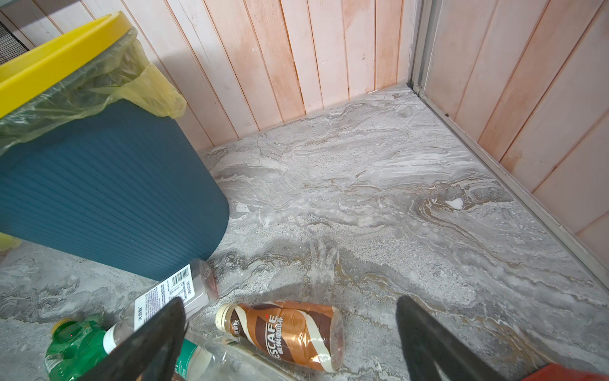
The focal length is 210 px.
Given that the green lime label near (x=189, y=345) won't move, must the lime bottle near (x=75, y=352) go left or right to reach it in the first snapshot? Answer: right
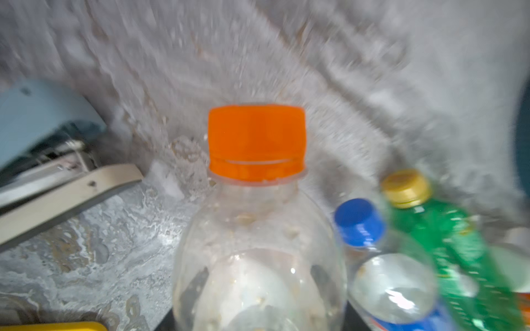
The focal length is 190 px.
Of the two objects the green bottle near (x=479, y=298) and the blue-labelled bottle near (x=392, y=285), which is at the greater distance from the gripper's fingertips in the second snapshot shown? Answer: green bottle
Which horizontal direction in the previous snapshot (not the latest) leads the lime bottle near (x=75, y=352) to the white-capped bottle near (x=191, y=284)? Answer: right
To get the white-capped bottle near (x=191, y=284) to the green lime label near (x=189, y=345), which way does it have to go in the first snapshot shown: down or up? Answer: down
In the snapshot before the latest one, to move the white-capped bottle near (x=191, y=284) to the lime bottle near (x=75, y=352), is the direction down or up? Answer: down
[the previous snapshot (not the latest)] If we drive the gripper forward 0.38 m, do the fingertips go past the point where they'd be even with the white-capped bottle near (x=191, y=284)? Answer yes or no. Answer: Yes
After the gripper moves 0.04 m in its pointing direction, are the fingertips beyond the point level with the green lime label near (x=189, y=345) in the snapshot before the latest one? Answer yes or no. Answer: No
